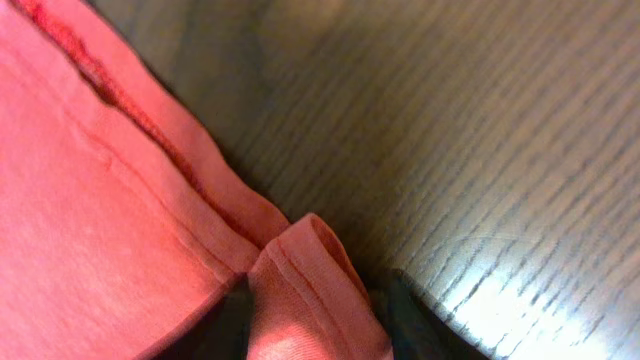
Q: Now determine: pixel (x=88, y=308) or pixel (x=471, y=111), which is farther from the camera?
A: pixel (x=88, y=308)
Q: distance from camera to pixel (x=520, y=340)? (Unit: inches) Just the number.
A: 3.7
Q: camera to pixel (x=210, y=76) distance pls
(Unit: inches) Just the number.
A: 3.9
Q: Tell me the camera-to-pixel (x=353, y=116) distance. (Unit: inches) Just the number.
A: 3.7
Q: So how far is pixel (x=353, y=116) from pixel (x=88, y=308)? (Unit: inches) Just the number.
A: 4.7
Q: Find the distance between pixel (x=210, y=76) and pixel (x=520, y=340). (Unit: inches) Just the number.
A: 4.8
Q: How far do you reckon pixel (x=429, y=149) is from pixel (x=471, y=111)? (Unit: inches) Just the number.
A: 0.6
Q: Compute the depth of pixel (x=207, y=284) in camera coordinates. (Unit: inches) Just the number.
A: 4.3
